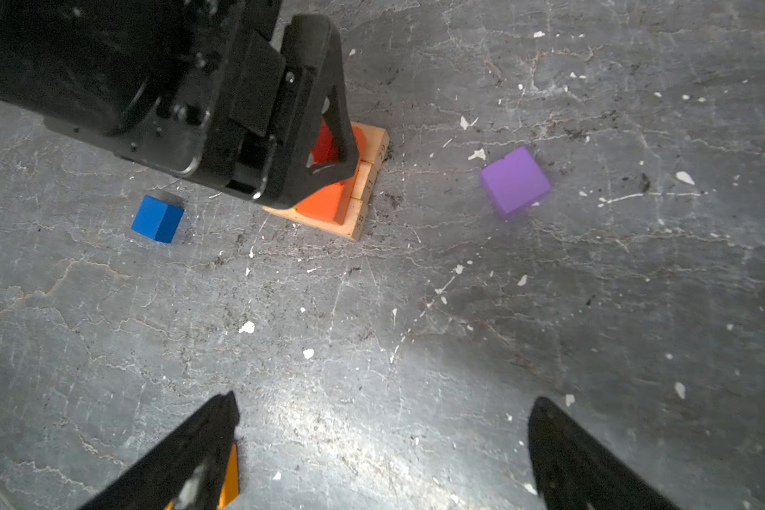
**Which one is more in the foreground, the purple block at (x=513, y=179) or the blue block at (x=158, y=217)?**
The purple block.

**Across, is the purple block at (x=513, y=179) bigger than 2 inches? Reply YES or NO.**
NO.

